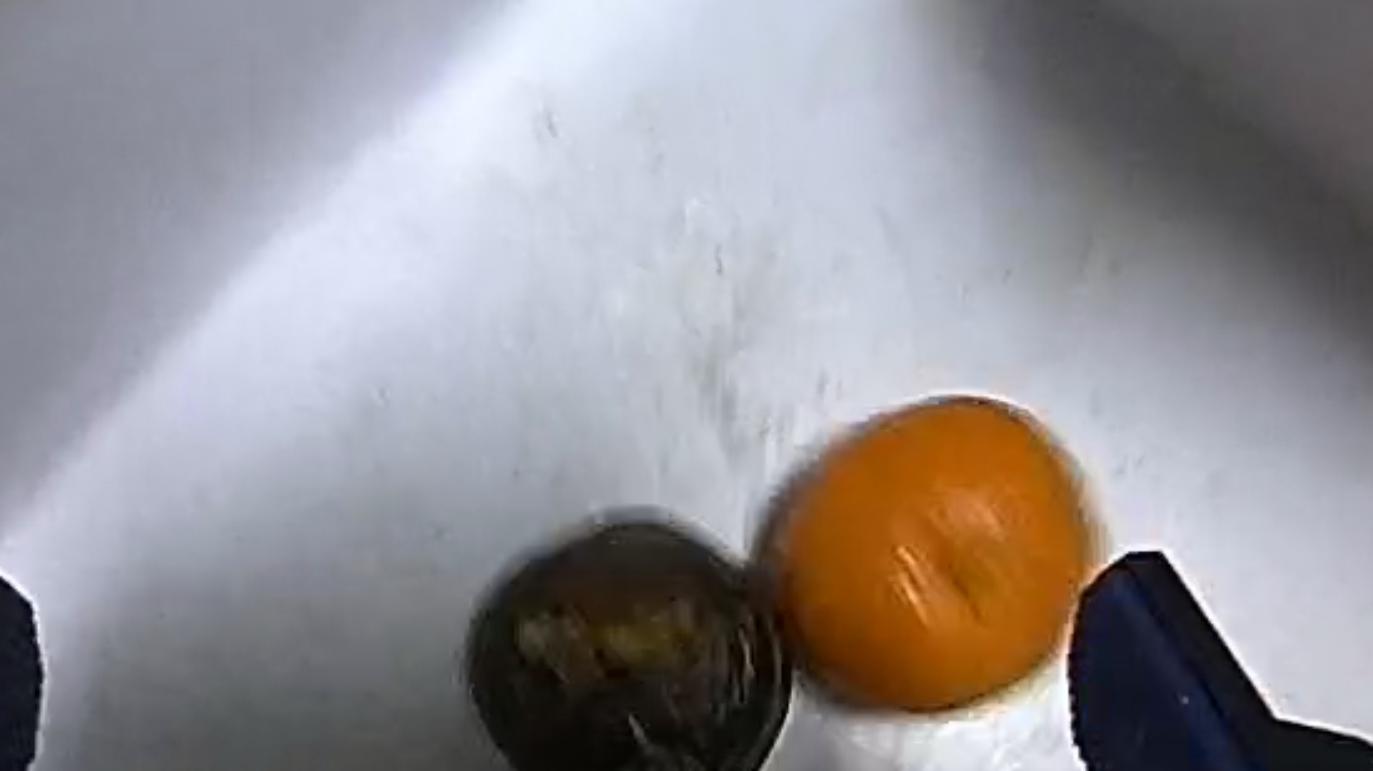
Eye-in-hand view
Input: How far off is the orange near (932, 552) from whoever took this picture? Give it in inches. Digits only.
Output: 7.3
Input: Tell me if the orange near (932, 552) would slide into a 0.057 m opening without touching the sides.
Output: yep
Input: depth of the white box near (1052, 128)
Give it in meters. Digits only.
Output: 0.230
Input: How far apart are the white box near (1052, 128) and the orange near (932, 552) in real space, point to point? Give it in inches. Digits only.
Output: 3.0
